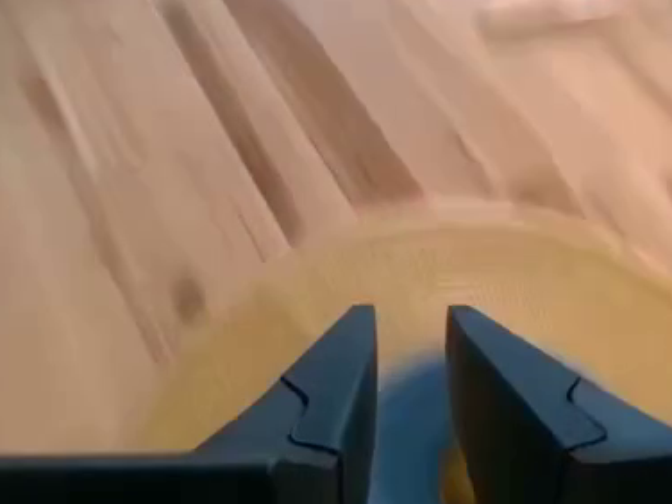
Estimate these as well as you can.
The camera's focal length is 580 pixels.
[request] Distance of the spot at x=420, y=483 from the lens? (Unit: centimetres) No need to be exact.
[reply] 27 cm.
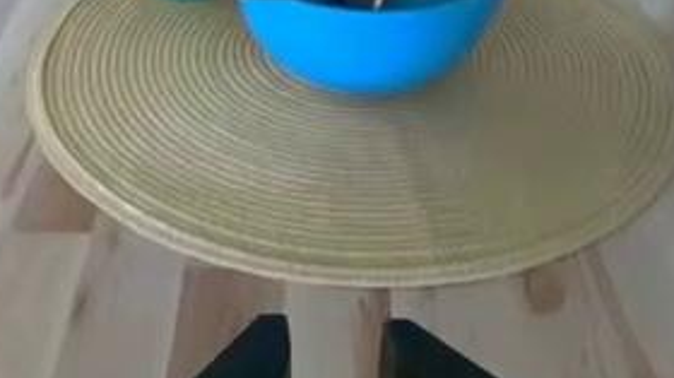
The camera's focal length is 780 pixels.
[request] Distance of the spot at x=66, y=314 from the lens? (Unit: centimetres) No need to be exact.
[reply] 31 cm.
